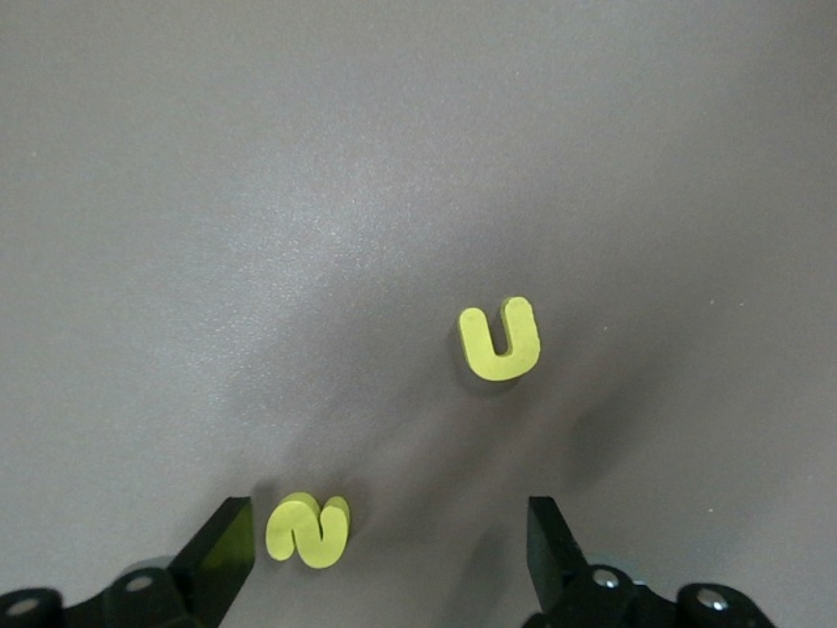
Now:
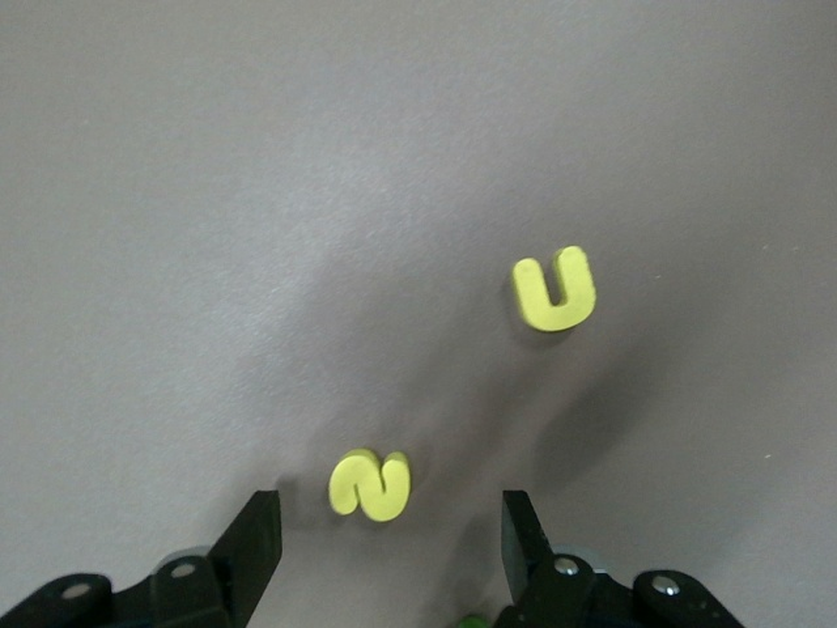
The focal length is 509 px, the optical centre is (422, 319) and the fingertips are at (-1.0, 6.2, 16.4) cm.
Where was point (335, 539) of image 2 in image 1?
[273, 584]
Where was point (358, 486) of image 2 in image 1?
[295, 532]
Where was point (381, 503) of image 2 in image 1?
[318, 549]
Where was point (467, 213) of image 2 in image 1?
[416, 259]
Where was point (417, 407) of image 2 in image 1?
[360, 451]
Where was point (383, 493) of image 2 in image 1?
[321, 540]
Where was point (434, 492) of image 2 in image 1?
[378, 536]
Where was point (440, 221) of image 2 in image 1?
[389, 266]
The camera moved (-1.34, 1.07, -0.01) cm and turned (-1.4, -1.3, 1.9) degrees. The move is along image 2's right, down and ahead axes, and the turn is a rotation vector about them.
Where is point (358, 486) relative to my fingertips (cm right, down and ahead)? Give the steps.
Match in image 1: (295, 532)
Lens distortion: small
With the camera's turn undone = (295, 532) rotated by (1.4, 1.3, -1.9) degrees = (315, 520)
Disparity in x = 315 - 358 = -43 px
Pixels from centre = 315 - 422 = -107 px
Depth = (focal length · move right - pixels from centre · move ahead) / disparity = (509 · (-1.34) - (-107) · (-0.01)) / (-43) = (-682.06 - 1.07) / (-43) = -683.13 / (-43) = 15.9 cm
Right of the camera = (x - centre x) · depth / focal length = (358 - 422) · 15.9 / 509 = -2.0 cm
Down from the camera = (y - centre y) · depth / focal length = (486 - 319) · 15.9 / 509 = 5.2 cm
From the fingertips = (right, down, depth) - fingertips = (-2.0, 5.2, 15.9) - (-1.0, 6.2, 16.4) = (-1.0, -1.0, -0.5) cm
Between the fingers? maybe
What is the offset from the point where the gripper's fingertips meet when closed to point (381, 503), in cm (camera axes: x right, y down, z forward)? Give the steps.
Match in image 1: (318, 549)
Lens distortion: small
With the camera's turn undone = (318, 549) rotated by (1.4, 1.3, -1.9) degrees = (338, 536)
Disparity in x = 338 - 381 = -43 px
Pixels from centre = 338 - 422 = -84 px
Depth = (focal length · move right - pixels from centre · move ahead) / disparity = (509 · (-1.34) - (-84) · (-0.01)) / (-43) = (-682.06 - 0.84) / (-43) = -682.9 / (-43) = 15.9 cm
Right of the camera = (x - centre x) · depth / focal length = (381 - 422) · 15.9 / 509 = -1.3 cm
Down from the camera = (y - centre y) · depth / focal length = (503 - 319) · 15.9 / 509 = 5.7 cm
From the fingertips = (right, down, depth) - fingertips = (-1.3, 5.7, 15.9) - (-1.0, 6.2, 16.4) = (-0.3, -0.5, -0.5) cm
Between the fingers? yes
